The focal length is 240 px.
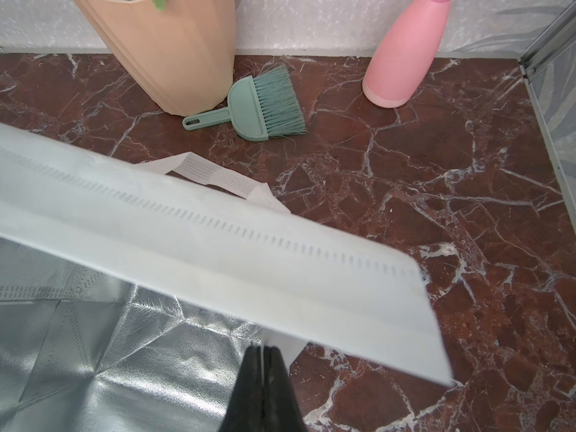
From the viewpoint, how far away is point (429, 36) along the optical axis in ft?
1.111

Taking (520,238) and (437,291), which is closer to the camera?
(437,291)

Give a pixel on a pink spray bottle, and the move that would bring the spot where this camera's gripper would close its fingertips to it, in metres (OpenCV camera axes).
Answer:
[402,55], offset (0.167, -0.260, 0.267)

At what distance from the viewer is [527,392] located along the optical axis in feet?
1.041

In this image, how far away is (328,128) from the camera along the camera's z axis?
0.412 metres

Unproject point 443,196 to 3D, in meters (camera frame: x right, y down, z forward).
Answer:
(0.226, -0.027, 0.389)

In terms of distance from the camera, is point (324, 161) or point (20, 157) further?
point (324, 161)

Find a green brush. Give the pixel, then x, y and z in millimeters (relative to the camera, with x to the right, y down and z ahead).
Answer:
(260, 104), at (-49, -176, 408)

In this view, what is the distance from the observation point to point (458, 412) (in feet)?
0.996

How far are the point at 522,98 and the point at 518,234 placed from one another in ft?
0.763

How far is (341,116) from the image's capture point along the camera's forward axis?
0.421 metres

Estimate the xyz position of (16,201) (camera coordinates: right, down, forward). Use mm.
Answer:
(-94, -5, 73)

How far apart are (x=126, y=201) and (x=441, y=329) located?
1.243 feet

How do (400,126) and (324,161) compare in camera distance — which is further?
(400,126)

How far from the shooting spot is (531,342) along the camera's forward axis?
13.20 inches

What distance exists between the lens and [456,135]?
1.391 ft

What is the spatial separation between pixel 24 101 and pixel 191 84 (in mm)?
345

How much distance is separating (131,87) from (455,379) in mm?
634

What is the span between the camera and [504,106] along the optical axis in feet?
1.469
